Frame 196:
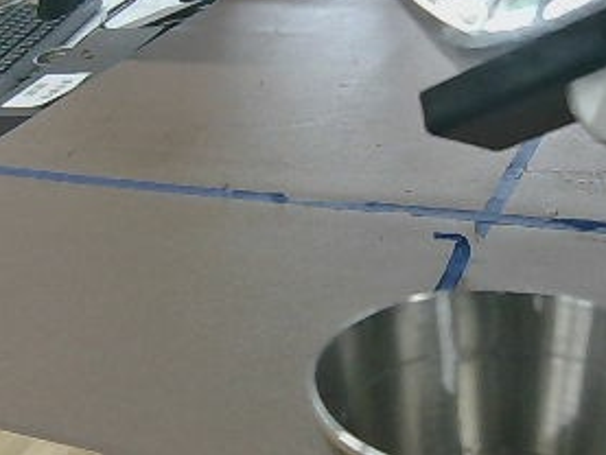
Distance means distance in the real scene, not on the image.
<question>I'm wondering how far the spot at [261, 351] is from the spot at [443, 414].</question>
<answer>30.0 cm</answer>
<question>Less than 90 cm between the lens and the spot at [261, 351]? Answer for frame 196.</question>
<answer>yes</answer>
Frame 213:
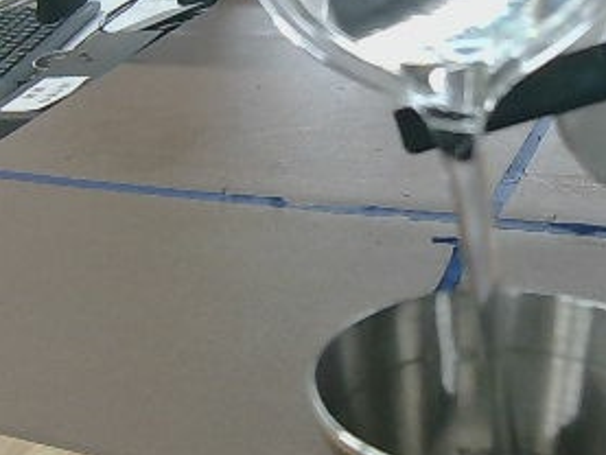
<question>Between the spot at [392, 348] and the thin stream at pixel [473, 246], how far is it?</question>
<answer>2.3 cm</answer>
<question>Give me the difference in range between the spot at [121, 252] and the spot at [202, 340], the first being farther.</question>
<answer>9.4 cm</answer>
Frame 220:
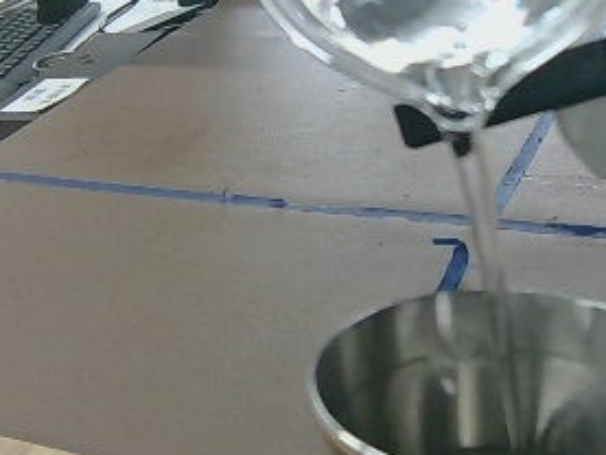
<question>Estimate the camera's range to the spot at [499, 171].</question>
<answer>62.8 cm</answer>
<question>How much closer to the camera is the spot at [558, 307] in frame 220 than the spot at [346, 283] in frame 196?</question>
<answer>36.3 cm</answer>
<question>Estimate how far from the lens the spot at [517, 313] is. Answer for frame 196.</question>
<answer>20.4 cm</answer>
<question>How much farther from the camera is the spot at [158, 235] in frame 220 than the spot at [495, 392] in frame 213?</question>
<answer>46.3 cm</answer>
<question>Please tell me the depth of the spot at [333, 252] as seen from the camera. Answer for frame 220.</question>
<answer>57.6 cm</answer>
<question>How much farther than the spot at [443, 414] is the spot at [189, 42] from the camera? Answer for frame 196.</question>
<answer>72.7 cm</answer>
